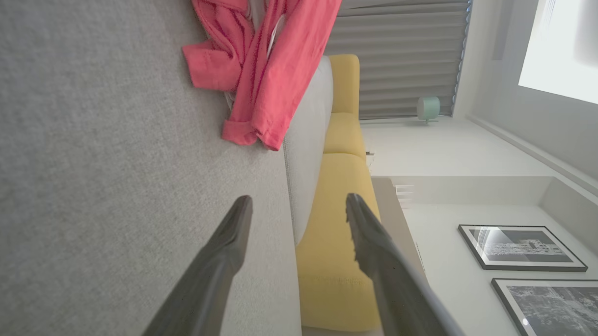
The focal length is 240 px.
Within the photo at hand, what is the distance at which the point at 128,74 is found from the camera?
130 mm

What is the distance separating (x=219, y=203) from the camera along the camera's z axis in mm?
211

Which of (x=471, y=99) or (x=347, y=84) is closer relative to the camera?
(x=347, y=84)

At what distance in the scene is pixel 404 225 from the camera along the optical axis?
1473 mm

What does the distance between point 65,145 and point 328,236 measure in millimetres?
928

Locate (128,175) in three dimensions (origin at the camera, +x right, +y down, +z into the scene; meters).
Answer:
(-0.093, 0.004, 0.129)

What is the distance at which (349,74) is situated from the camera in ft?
9.155

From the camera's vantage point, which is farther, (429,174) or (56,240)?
(429,174)

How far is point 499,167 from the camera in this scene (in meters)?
2.041

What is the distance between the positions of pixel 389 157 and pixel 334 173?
3.786 ft

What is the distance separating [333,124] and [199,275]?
7.834 feet

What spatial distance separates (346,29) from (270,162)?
3.574 m

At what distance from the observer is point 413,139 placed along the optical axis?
9.201ft

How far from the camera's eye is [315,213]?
1.100 metres

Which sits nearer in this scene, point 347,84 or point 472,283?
point 472,283

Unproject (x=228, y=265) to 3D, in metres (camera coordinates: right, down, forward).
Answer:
(-0.022, 0.031, 0.074)

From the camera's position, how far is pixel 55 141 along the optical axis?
9.8 centimetres
